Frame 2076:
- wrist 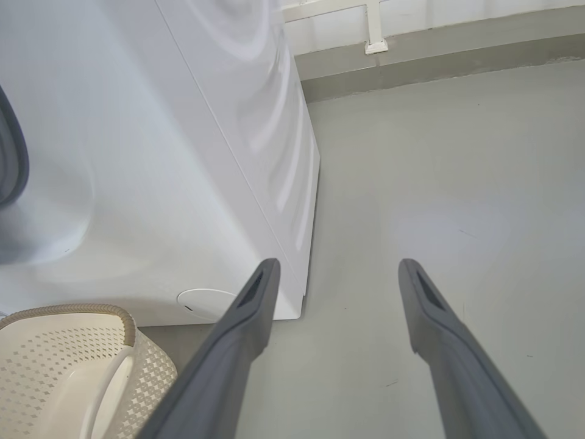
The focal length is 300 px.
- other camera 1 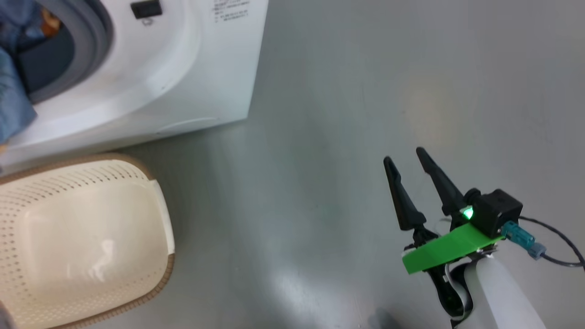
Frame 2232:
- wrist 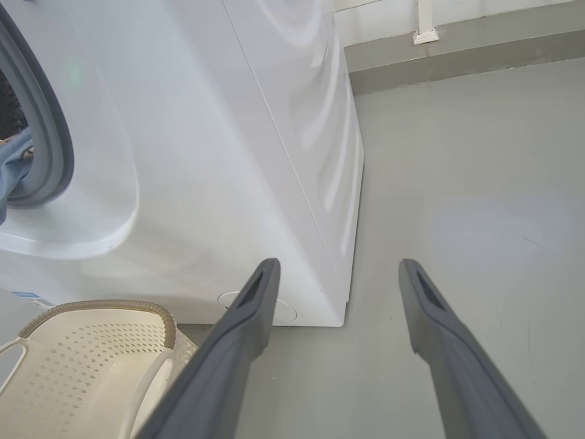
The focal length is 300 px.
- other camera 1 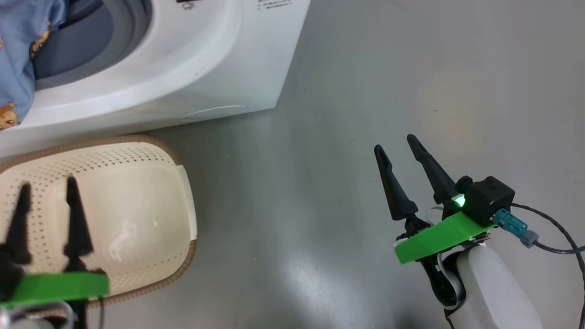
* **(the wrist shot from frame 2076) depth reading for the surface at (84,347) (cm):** 51
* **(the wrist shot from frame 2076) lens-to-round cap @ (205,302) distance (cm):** 43
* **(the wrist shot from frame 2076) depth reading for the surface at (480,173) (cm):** 53
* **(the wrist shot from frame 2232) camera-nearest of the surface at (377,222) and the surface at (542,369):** surface at (542,369)
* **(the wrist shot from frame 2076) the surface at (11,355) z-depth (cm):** 48
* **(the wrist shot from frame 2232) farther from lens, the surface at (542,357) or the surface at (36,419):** surface at (36,419)
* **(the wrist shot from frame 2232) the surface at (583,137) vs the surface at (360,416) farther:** surface at (583,137)
